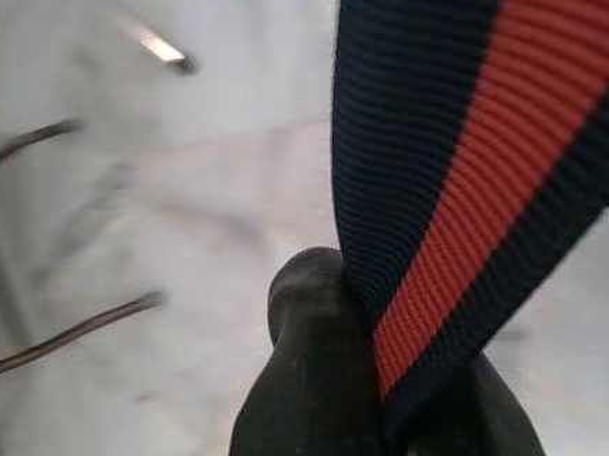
For point x=477, y=67 versus point x=245, y=261, the deeper object is point x=245, y=261.
Point x=280, y=134 appears at a camera distance of 86.0 cm.
The range from the camera to point x=134, y=297 is 98.8 cm.
In this image, the depth of point x=483, y=76 is roughly 8.2 cm.
In camera coordinates, point x=602, y=120 has a depth of 6.6 cm.
Point x=465, y=45 sits 8.3 cm from the camera.
